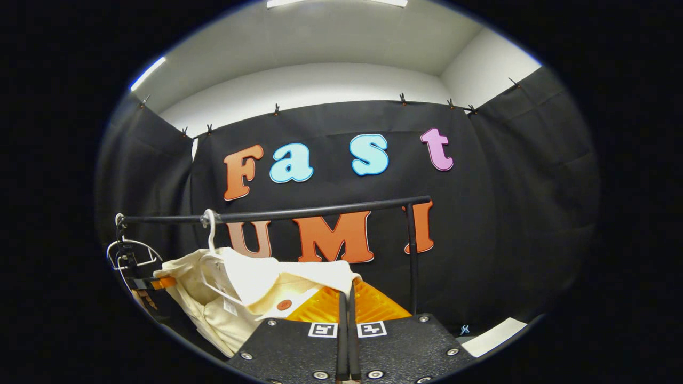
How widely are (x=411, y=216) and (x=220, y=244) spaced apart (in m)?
1.016

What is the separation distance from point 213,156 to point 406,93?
4.998 feet

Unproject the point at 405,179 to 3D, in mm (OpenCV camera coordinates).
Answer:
(324, -100, 834)

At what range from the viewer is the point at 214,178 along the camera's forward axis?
0.871m

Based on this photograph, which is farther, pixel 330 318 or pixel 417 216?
pixel 417 216

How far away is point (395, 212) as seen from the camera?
0.793 metres

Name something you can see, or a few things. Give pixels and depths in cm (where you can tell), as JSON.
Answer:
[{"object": "pale sheet", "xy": [494, 336]}, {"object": "rail", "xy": [299, 210], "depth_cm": 30.6}, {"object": "jacket", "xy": [240, 298]}, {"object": "dark red button", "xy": [283, 304]}]

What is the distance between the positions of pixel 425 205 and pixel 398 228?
20.1 centimetres

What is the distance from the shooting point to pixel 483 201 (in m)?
0.784

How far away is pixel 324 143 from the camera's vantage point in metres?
0.902

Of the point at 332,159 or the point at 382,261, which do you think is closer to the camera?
the point at 382,261

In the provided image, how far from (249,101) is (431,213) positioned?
5.323ft

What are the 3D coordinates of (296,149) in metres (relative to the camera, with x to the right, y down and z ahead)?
(-0.261, -0.301, 0.903)

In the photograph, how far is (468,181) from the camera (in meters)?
0.818

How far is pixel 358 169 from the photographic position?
2.819 feet

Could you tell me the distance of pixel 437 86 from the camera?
107.9 cm

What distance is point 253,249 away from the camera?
773mm

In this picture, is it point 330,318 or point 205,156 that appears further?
point 205,156
